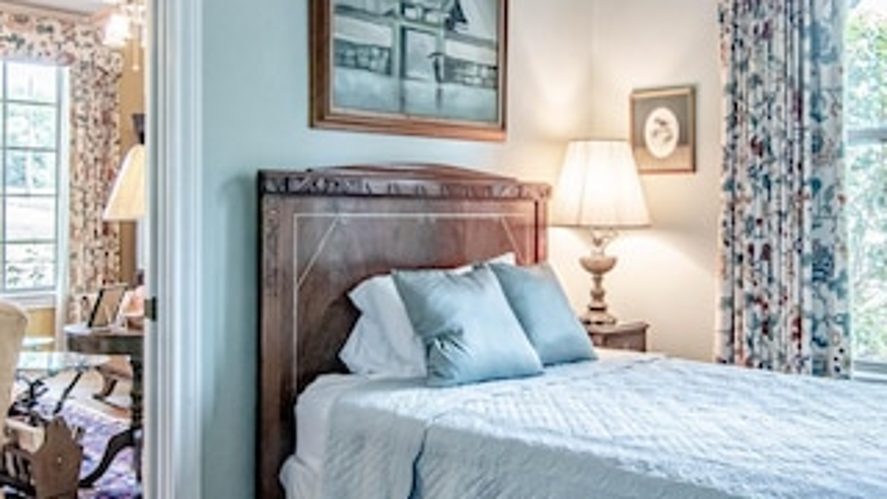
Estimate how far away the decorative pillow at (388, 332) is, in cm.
308.8
